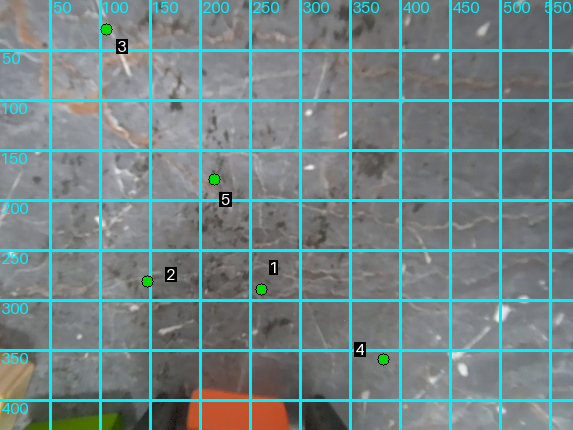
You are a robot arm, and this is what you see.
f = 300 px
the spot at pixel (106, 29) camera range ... 7 centimetres
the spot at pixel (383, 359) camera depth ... 10 centimetres
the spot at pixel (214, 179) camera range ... 8 centimetres
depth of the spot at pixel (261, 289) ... 9 centimetres
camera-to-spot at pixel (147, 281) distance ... 8 centimetres
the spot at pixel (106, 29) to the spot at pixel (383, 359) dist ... 12 centimetres
